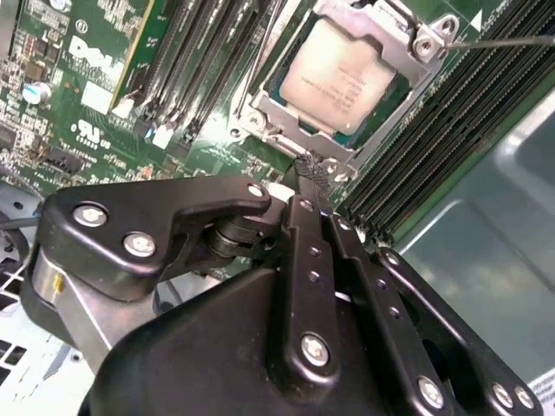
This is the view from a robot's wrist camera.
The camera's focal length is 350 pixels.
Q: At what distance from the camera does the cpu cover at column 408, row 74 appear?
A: 0.156 m.
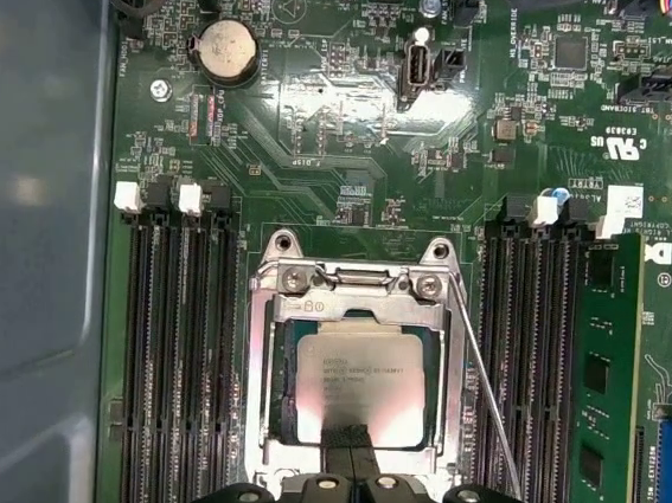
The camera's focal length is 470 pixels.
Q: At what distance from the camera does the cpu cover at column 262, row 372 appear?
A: 0.163 m.
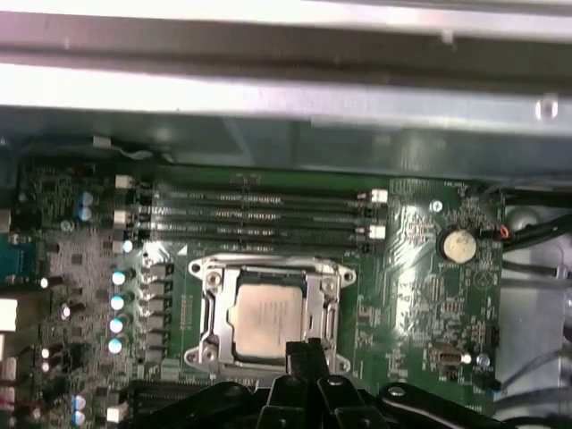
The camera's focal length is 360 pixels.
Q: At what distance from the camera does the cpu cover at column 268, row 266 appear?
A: 0.216 m.
